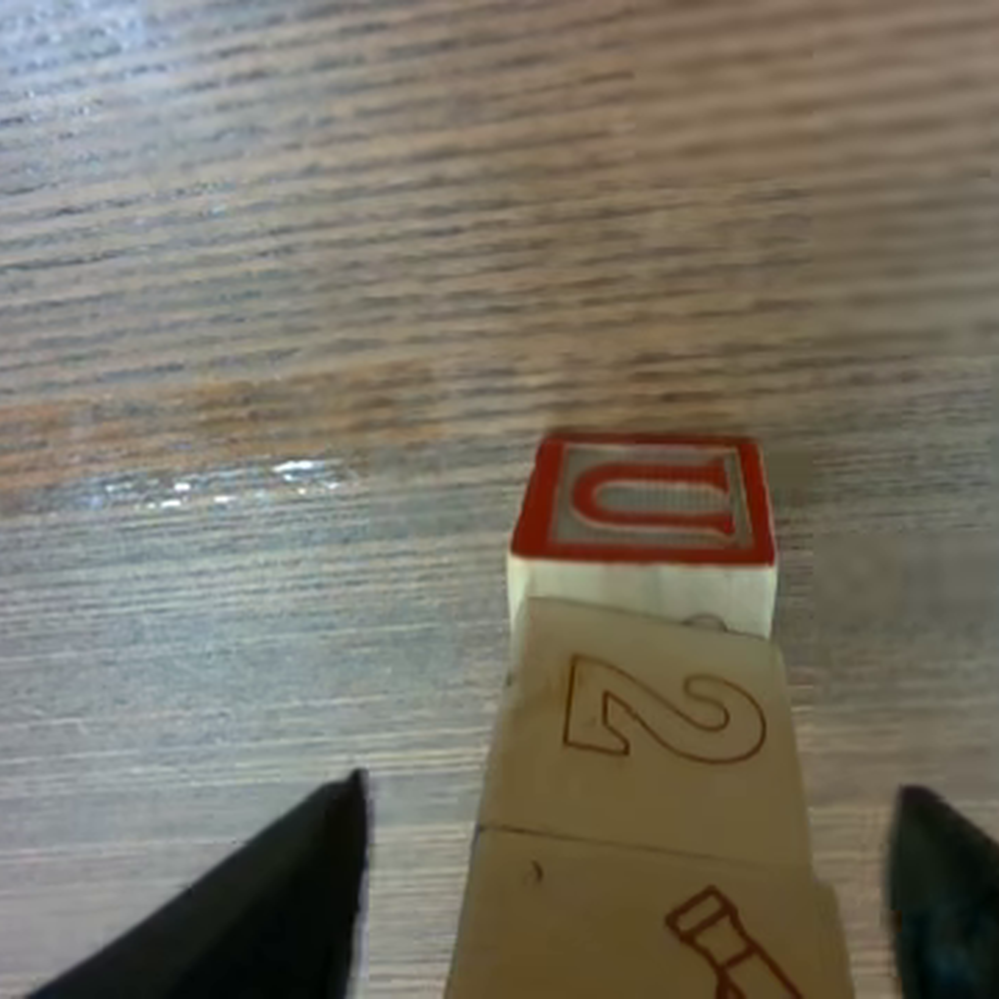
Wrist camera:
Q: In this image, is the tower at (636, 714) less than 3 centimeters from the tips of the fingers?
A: yes
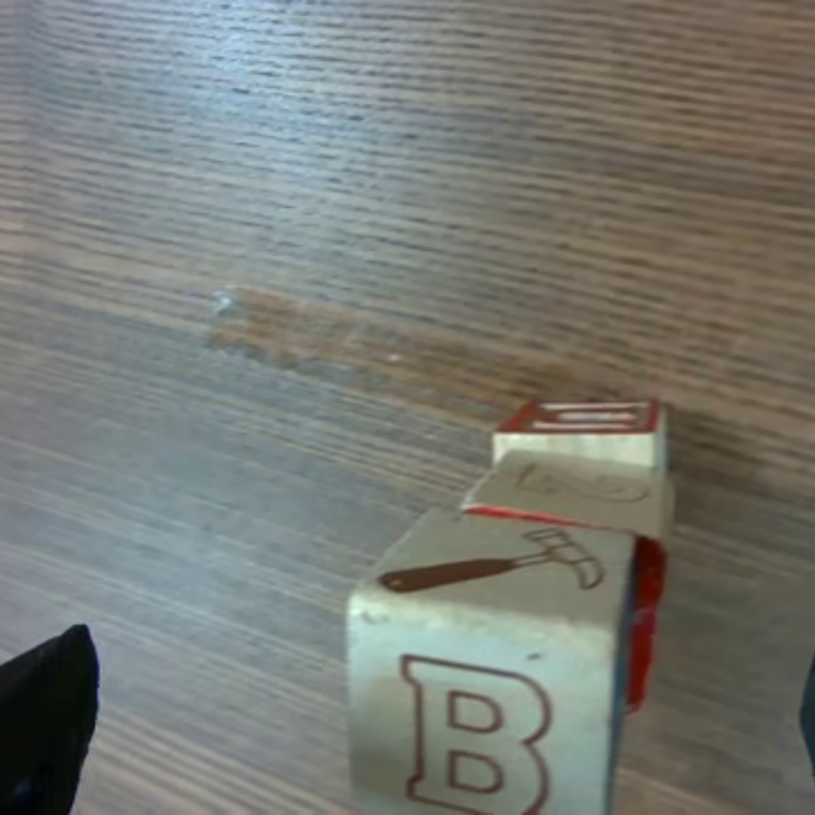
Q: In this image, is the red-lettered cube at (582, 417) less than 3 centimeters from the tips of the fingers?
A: no
